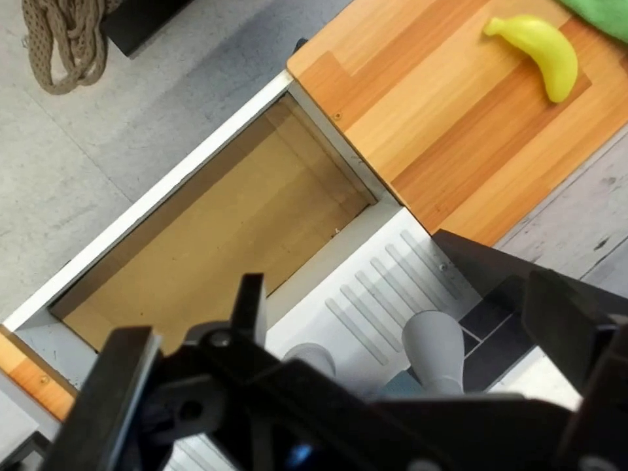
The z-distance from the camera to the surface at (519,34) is 39 centimetres.
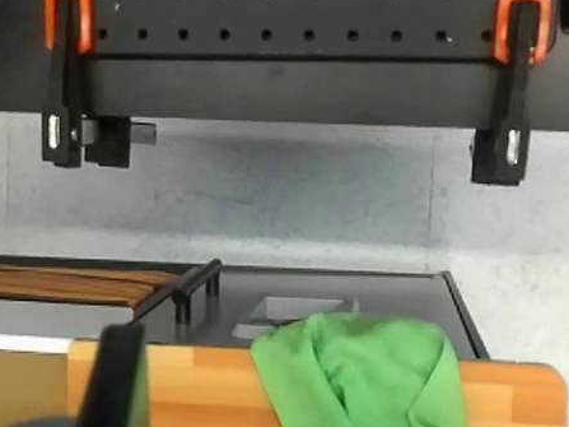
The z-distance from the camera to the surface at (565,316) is 125 centimetres.
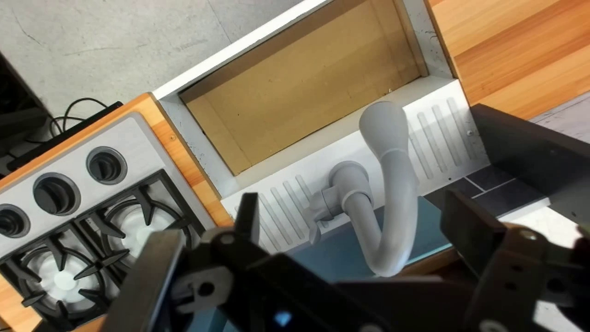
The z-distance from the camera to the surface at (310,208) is 38 centimetres.
